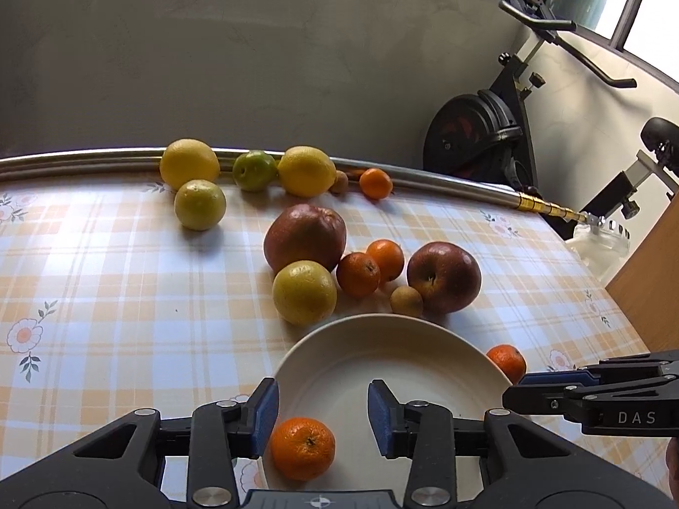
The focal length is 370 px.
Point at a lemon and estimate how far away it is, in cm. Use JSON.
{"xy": [304, 289], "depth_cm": 25.6}
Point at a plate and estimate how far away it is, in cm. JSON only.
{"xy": [323, 377], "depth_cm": 24.7}
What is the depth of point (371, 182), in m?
0.432
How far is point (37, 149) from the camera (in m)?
1.075
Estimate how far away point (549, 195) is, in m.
1.176
